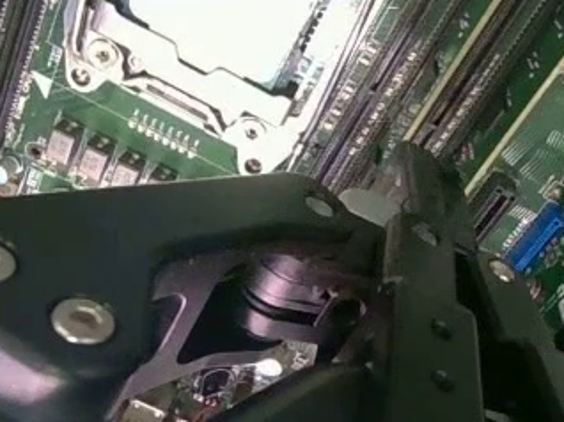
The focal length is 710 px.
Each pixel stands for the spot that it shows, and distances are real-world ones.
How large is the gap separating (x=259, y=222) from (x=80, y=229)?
28 mm

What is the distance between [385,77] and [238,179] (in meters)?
0.09

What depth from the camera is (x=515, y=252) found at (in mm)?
214

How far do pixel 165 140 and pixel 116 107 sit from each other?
0.056 feet

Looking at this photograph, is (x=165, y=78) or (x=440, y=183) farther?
(x=165, y=78)

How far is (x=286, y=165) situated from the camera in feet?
0.71

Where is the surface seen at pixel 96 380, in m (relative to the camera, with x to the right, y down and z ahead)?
(-0.018, 0.017, 0.071)

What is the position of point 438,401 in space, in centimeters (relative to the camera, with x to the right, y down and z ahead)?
(1.8, 2.2, 8.0)

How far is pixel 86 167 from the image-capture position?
223 mm

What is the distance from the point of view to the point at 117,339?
0.08m

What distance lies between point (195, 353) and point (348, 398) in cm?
2.9

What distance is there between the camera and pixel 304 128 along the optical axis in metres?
0.21

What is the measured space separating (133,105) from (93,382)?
0.15 metres

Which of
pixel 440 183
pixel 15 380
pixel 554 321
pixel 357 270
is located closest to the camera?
pixel 15 380

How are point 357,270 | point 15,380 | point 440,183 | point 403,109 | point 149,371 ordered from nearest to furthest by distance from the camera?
1. point 15,380
2. point 149,371
3. point 357,270
4. point 440,183
5. point 403,109

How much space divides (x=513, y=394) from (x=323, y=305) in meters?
0.03

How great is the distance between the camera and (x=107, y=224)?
92 millimetres

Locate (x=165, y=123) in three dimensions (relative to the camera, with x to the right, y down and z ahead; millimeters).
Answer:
(-34, -26, 217)

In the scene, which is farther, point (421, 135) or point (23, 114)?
point (23, 114)

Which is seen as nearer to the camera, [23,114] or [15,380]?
[15,380]

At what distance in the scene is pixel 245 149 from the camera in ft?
0.70

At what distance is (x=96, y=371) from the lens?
0.07 metres

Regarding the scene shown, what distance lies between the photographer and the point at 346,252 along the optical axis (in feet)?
0.40
